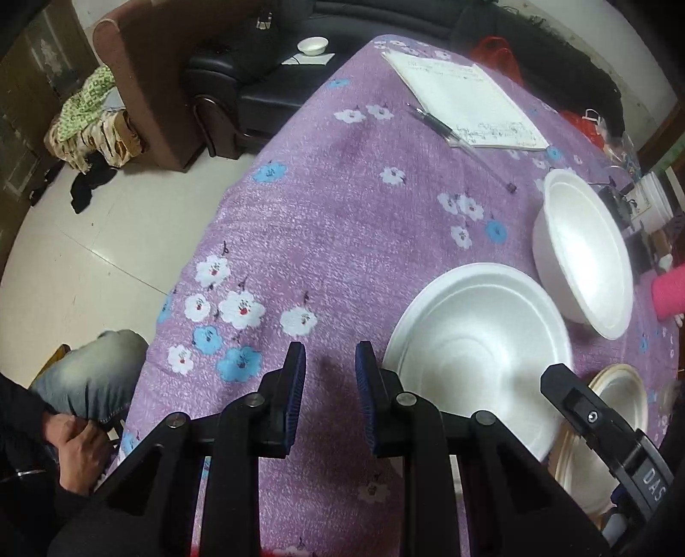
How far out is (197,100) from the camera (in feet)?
2.568

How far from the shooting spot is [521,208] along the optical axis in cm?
19.2

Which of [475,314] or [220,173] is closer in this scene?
[475,314]

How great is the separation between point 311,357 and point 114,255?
51.22 inches

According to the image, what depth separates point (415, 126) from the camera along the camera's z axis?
0.689ft

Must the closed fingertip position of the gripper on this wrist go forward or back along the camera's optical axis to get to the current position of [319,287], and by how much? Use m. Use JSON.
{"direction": "forward", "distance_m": 0.029}

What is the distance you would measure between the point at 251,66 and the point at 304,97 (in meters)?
0.266

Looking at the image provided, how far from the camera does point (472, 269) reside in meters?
0.125

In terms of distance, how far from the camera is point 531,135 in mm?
224

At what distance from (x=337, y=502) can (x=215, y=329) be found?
5.21 inches

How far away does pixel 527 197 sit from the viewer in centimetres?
19.7

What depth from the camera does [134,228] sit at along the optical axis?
3.234 feet

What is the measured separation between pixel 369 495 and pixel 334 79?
1.230 ft

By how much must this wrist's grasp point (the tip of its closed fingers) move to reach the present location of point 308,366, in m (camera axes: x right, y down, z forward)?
(-0.012, 0.014, 0.016)

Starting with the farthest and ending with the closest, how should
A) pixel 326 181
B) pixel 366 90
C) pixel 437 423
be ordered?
pixel 366 90
pixel 326 181
pixel 437 423

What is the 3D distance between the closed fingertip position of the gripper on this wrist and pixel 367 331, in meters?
0.033

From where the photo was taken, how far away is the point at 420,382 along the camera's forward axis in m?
0.140

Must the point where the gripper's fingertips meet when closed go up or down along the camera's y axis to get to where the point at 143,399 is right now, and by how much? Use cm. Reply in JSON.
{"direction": "down", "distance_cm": 4.3}

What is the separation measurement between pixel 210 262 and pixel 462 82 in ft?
1.223

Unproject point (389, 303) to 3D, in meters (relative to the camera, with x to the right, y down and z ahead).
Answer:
(0.037, 0.013, 0.160)

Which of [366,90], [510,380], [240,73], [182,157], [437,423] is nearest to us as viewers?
[437,423]

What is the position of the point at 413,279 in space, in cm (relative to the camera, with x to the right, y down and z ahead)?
(5.4, -0.1, 16.5)

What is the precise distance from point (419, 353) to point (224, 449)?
11.5 centimetres

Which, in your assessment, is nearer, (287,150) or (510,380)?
(510,380)

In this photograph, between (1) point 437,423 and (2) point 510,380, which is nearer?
(1) point 437,423

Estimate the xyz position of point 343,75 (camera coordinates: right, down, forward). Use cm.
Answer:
(1.6, -23.4, 23.3)

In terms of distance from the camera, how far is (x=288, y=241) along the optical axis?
0.165 metres
